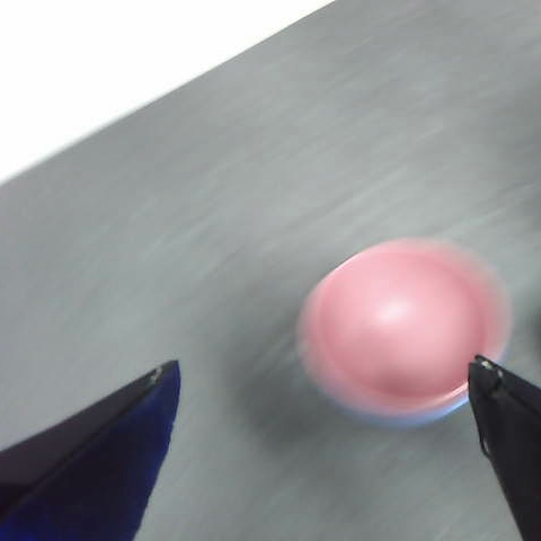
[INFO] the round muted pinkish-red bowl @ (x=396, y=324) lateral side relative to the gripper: right
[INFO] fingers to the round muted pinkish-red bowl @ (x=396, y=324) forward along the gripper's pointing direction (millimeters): 321
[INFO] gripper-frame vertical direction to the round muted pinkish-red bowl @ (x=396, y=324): down
